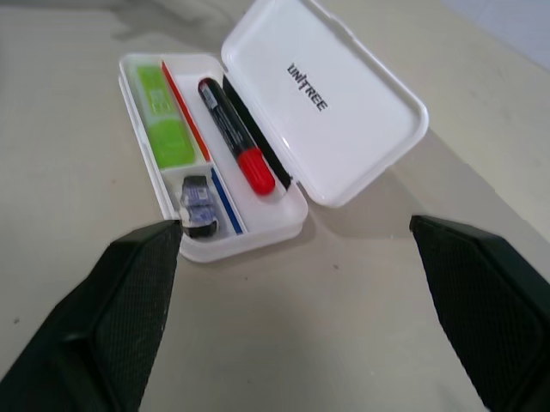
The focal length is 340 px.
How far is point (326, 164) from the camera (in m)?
0.235
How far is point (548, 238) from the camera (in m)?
0.276
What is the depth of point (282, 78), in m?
0.267
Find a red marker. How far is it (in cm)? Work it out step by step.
Position in the image: (229, 135)
Edges: (226, 143), (247, 130)
Apparent size = sqrt((247 - 226)**2 + (143 - 130)**2) = 25 px
Real size ~ 1.9 cm
Depth = focal length * real size / apparent size = 340 * 1.9 / 25 = 25.8 cm
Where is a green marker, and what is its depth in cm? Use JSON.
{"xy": [160, 115], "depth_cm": 25.2}
